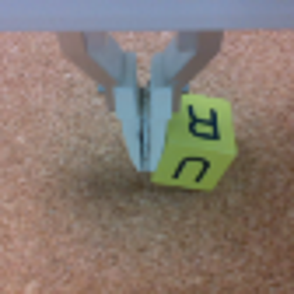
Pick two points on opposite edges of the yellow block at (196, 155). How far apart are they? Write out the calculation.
Actual size ≈ 4.6 cm
Opposite edges: (186, 186), (215, 100)
Size in the image = √((215 - 186)² + (186 - 100)²) = 91 px
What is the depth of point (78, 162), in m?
0.223
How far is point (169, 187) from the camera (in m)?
0.203
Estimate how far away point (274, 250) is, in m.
0.174
